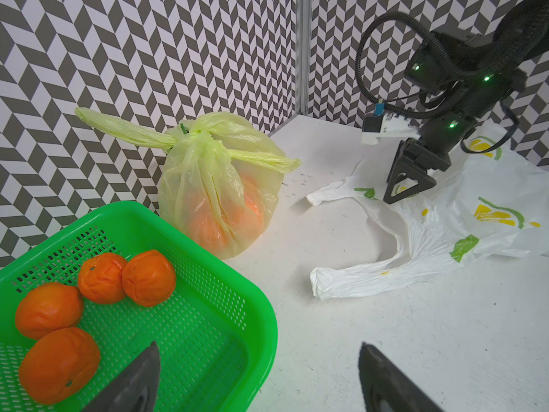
Would the hand remain short of the green basket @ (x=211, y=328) following a 20 cm forward move along its axis?
[A] Yes [B] No
[B]
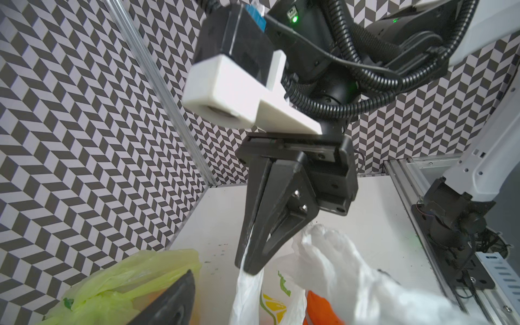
Would the hand remain short of the yellow-green bag @ (x=107, y=299) following a 7 cm forward move along its axis?
[A] Yes [B] No
[A]
